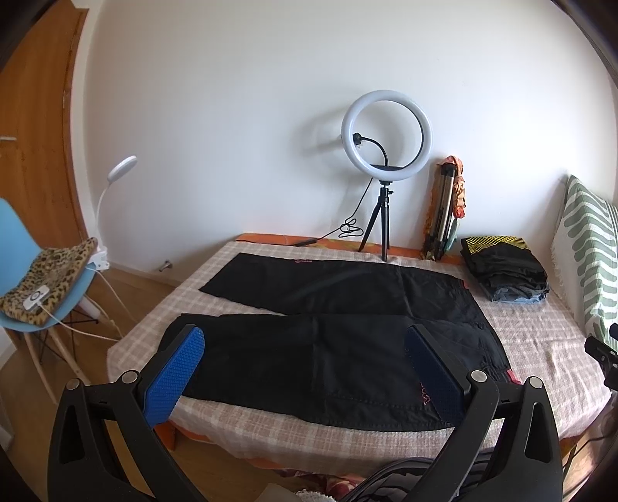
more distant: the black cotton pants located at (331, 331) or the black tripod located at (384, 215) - The black tripod
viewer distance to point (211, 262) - 67.6cm
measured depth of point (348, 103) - 58.7cm
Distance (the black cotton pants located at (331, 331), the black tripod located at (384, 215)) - 39.1cm
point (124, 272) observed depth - 126.9cm
